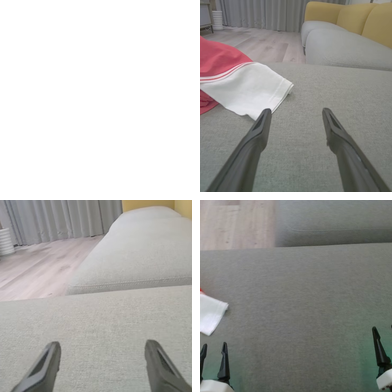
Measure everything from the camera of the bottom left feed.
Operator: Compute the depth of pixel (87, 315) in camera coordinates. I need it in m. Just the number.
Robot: 0.331
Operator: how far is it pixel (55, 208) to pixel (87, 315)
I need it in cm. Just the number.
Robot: 375.8
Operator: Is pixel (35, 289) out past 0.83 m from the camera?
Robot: Yep
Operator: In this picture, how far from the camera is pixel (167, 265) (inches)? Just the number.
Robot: 23.8
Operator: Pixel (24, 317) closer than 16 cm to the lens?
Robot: Nope
